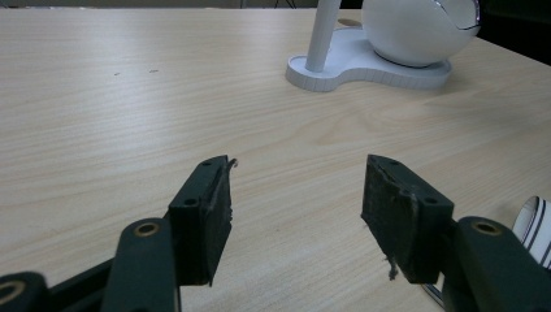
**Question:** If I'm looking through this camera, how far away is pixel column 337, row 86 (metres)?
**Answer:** Pixel column 337, row 86 sits about 0.305 metres away.

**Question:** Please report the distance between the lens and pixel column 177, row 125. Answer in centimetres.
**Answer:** 21.7 centimetres from the camera.

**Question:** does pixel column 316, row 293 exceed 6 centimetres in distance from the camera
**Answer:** Yes

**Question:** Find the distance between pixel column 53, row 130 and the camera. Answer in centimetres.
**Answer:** It's roughly 19.2 centimetres from the lens.

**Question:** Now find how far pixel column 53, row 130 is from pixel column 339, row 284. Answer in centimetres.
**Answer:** Looks like 20.8 centimetres.

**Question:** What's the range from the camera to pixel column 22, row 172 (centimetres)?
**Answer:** 16.3 centimetres.

